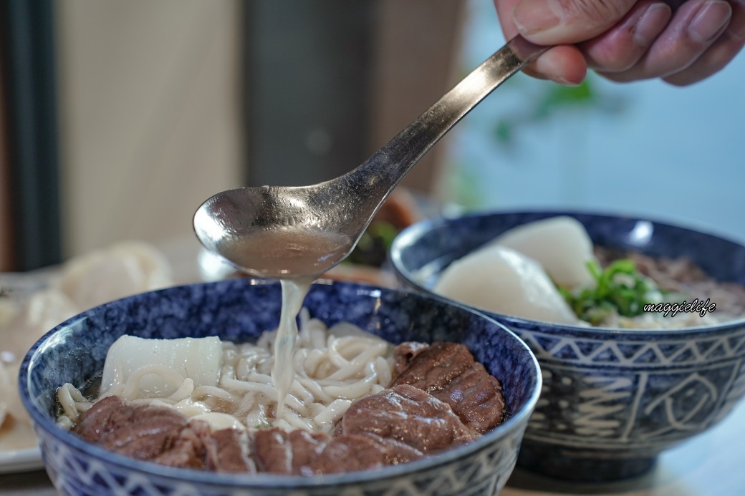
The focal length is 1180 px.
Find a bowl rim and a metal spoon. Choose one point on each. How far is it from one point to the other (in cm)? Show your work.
Bowl rim: pixel (279, 478), depth: about 31.1 cm
Metal spoon: pixel (346, 197), depth: about 42.0 cm
Gap across the image: about 8.0 cm
Depth gap = 42.0 - 31.1 = 10.9 cm
Total distance = sqrt(gap across the image^2 + depth gap^2) = sqrt(8.0^2 + 10.9^2) = 13.5 cm
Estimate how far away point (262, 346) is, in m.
0.434
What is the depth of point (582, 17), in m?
0.441
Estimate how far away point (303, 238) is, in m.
0.407
